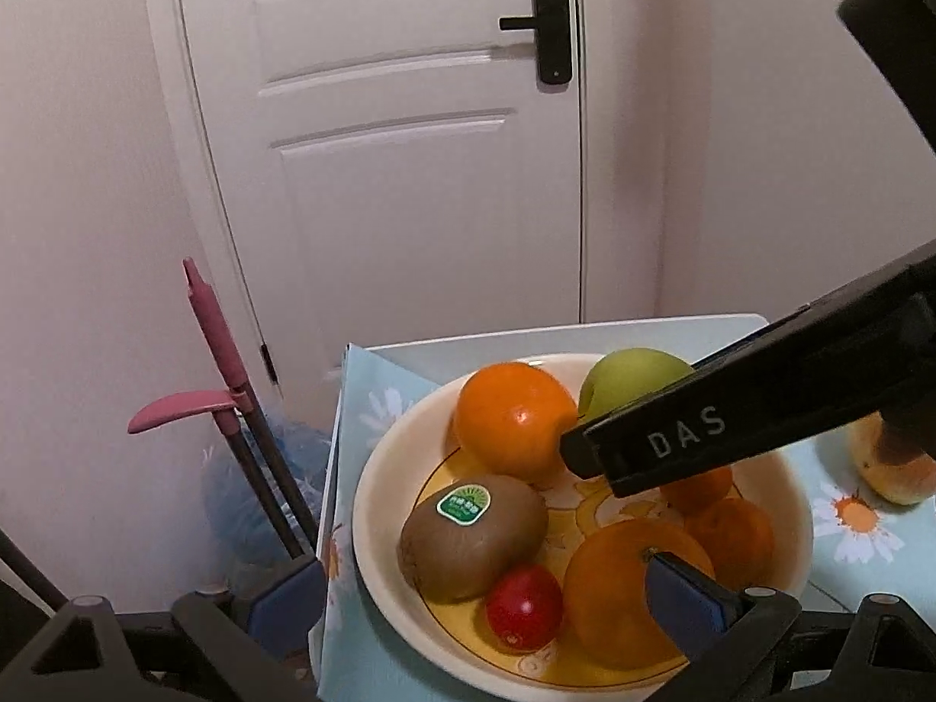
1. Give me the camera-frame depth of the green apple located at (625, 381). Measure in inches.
7.8 inches.
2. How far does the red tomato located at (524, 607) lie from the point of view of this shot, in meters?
0.200 meters.
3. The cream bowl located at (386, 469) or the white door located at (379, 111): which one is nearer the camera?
The cream bowl.
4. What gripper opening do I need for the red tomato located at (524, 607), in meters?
0.031 meters.
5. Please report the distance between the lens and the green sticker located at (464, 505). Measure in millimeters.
222 millimeters.
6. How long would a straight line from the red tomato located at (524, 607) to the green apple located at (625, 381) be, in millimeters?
89 millimeters.
